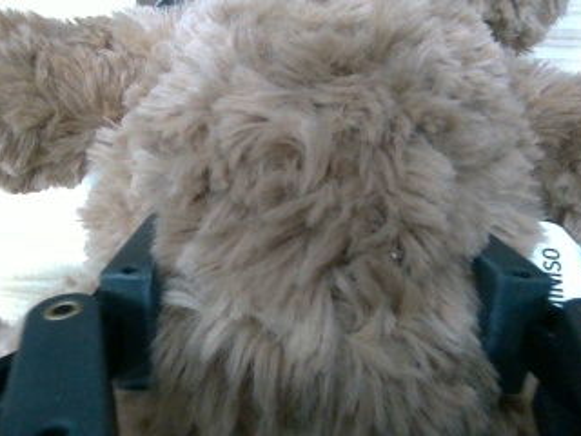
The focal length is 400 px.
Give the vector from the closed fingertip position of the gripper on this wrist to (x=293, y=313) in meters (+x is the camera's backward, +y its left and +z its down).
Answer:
(0.046, 0.001, 0.010)

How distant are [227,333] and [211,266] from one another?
0.012 meters

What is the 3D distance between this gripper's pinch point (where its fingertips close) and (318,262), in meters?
0.044

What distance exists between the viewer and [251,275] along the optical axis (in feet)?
0.225

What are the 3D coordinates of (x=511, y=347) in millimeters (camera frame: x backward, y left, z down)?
(-70, -38, 22)

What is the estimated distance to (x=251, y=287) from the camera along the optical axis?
68mm

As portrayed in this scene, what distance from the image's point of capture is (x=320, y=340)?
0.211 feet

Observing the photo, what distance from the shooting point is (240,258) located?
69 millimetres

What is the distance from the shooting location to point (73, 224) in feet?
0.597

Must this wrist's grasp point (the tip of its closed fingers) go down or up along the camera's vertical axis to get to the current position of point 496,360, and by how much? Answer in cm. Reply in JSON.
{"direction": "down", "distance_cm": 1.8}

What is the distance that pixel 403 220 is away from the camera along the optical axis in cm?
7.1

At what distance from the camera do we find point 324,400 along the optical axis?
0.064 meters

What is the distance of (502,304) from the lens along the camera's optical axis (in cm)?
6.8

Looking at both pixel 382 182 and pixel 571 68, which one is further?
pixel 571 68

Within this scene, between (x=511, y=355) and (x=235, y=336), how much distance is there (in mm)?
47

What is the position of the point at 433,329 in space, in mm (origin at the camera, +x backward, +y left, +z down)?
(-67, -23, 19)

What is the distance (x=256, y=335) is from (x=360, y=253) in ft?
0.074

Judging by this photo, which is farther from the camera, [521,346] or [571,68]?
[571,68]

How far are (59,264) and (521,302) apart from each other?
181 mm

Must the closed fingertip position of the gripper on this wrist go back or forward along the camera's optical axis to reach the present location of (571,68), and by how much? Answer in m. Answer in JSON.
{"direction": "forward", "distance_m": 0.068}

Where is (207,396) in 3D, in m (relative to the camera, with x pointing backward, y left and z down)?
(-0.065, 0.014, 0.030)

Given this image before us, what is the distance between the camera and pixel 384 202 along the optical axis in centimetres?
7.2
